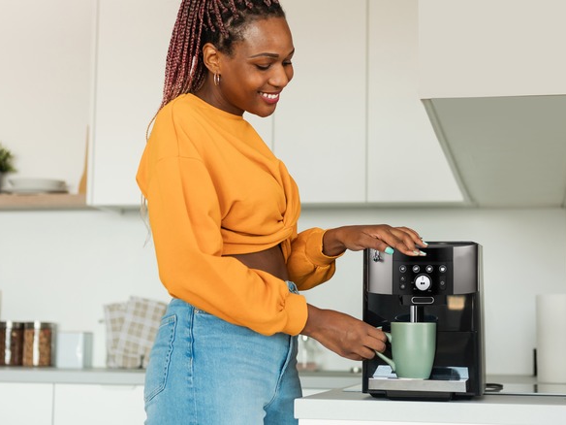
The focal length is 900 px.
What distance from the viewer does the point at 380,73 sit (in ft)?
9.06

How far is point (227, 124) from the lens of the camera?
1.42m

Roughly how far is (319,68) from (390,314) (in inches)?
59.7

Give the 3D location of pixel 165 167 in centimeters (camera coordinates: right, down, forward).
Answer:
(-17, -6, 127)

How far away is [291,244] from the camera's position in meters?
1.60

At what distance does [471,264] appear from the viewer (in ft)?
4.46

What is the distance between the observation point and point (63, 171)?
3338 millimetres

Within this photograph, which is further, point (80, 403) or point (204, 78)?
point (80, 403)

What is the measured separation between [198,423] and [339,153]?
1.58 metres

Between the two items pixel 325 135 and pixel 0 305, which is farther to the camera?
pixel 0 305

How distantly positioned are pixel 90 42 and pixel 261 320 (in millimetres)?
2313

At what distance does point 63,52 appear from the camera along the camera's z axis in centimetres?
341

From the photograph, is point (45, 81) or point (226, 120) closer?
point (226, 120)

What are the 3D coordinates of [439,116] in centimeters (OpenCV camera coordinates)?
(25, -15, 146)

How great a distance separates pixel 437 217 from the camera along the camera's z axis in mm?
2998

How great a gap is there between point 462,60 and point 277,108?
1482 millimetres

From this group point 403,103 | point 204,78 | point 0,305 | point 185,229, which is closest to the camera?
point 185,229

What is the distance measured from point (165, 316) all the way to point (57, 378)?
1579 mm

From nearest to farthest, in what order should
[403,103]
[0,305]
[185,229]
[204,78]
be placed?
1. [185,229]
2. [204,78]
3. [403,103]
4. [0,305]

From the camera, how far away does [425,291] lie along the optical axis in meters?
1.37

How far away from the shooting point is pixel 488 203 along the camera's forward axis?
2833 millimetres

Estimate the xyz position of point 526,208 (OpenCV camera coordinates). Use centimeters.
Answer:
(80, -1, 296)

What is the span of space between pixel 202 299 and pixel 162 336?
14 cm
